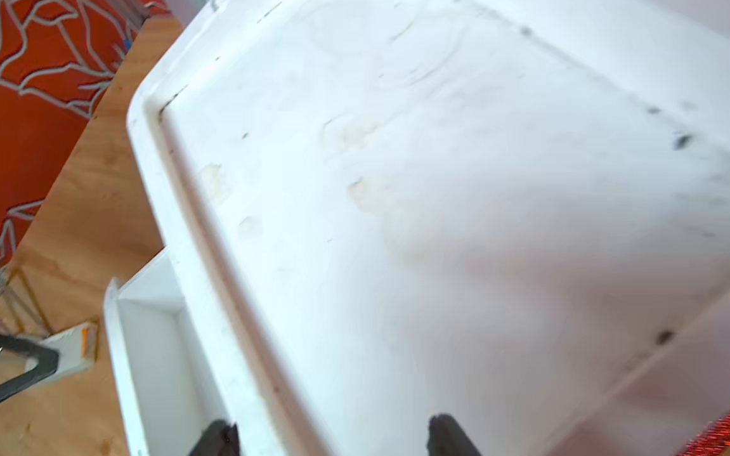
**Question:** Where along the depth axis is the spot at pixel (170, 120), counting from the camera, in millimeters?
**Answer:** It's roughly 242 mm from the lens.

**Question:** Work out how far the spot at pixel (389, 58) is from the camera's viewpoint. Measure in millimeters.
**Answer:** 201 mm from the camera.

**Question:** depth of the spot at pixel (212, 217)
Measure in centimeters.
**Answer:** It's roughly 20.3 cm from the lens.

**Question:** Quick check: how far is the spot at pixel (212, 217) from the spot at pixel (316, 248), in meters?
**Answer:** Around 0.062 m, point to point.

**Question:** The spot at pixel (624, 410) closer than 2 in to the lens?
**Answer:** No.

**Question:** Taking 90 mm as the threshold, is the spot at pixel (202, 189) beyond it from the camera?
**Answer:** Yes.

